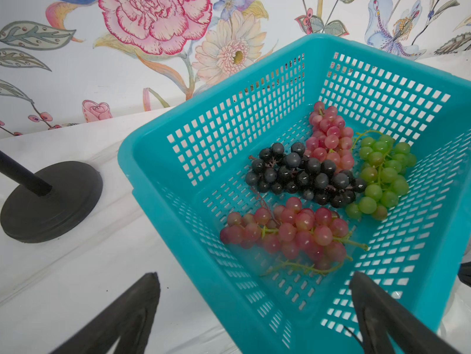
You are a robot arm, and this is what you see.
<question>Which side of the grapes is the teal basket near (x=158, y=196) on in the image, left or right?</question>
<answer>Left</answer>
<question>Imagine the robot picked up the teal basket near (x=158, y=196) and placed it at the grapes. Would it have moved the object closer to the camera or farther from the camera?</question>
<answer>Farther</answer>
